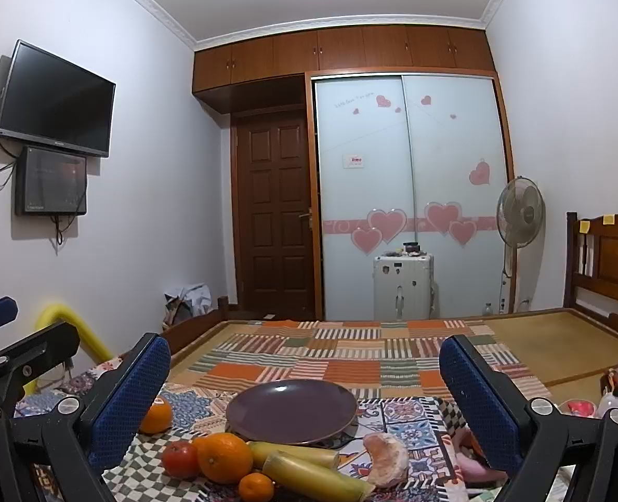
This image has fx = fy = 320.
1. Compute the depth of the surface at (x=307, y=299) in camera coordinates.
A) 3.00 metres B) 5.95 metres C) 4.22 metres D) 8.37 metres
A)
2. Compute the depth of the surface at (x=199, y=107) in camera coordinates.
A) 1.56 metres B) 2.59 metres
B)
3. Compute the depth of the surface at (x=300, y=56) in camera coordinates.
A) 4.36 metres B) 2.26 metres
B)
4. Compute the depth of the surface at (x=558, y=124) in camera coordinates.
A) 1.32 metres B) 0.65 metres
A)
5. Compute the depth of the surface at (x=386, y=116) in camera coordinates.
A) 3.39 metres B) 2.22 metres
B)
